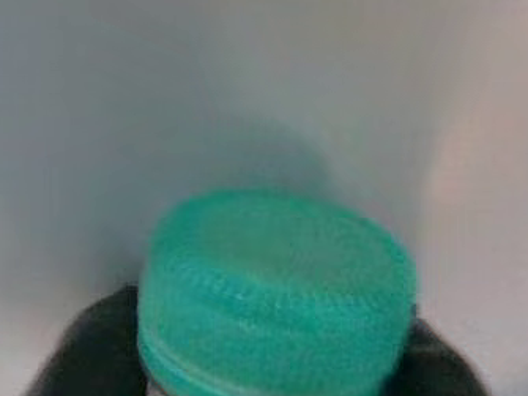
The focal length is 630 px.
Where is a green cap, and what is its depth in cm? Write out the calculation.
Location: (276, 308)
Endpoints: (140, 282), (404, 345)
Size in pixels = √((404 - 140)² + (345 - 282)²) = 271 px
Physical size ≈ 3.2 cm
Depth = focal length · physical size / size in pixels = 630 · 3.2 / 271 = 7.4 cm
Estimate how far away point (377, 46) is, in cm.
6.8
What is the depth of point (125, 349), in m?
0.077
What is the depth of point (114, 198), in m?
0.081
